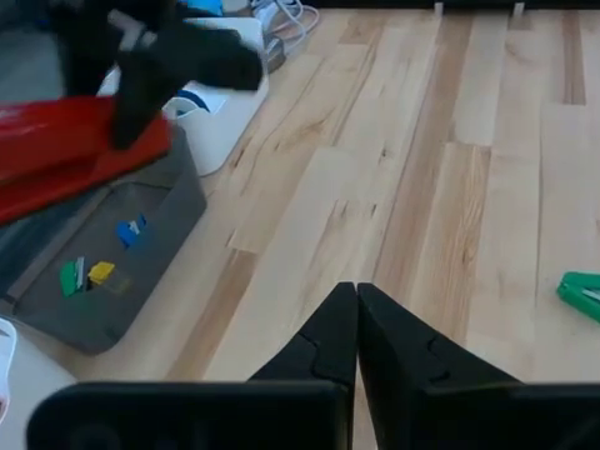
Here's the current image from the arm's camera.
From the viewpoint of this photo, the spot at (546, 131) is 15.5 in away.
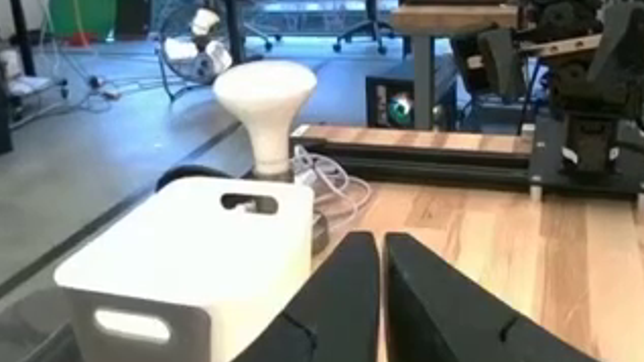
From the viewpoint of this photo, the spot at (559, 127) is 31.7 in away.
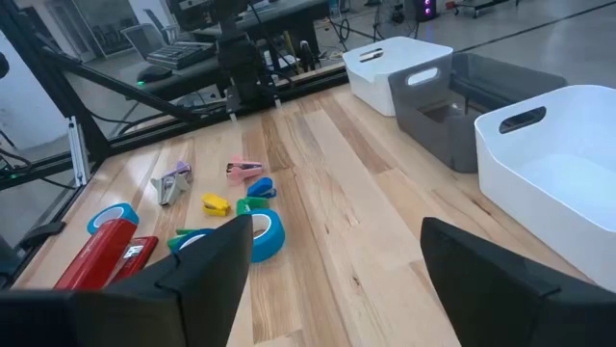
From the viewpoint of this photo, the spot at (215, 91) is 38.5 in away.
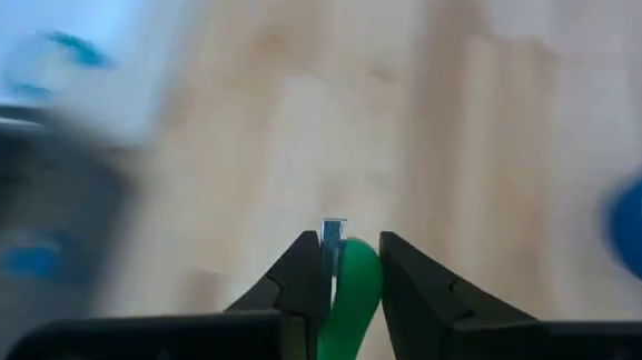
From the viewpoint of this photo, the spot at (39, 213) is 10.8 in away.
